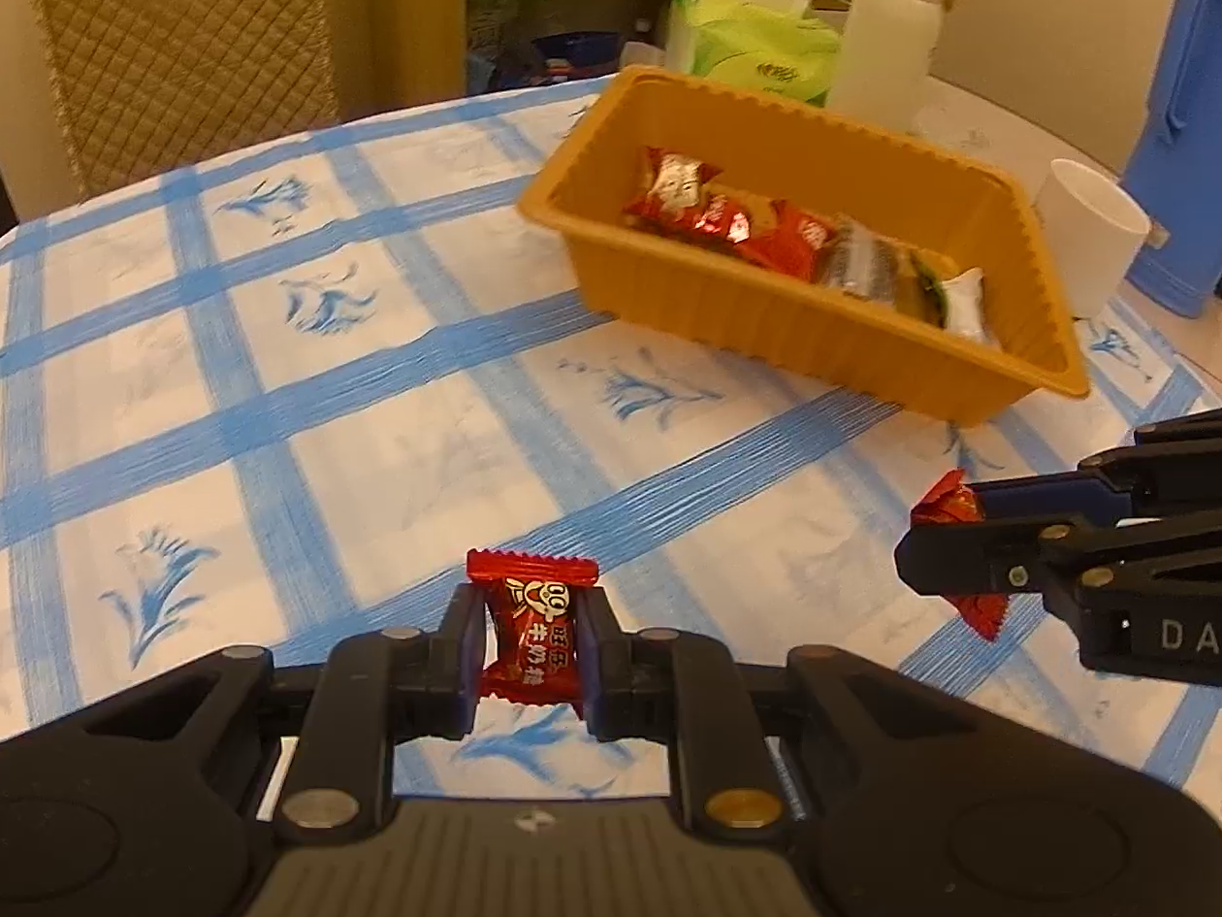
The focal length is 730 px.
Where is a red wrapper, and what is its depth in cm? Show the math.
Pixel: (528, 588)
Endpoints: (521, 703), (533, 555)
Size in the image = √((533 - 521)² + (703 - 555)²) = 148 px
Actual size ≈ 3.3 cm
Depth = focal length · actual size / size in the image = 730 · 3.3 / 148 = 16.3 cm
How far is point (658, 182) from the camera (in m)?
0.392
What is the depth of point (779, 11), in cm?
48.7
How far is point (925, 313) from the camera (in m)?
0.373
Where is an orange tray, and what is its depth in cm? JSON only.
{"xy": [931, 198], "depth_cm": 39.7}
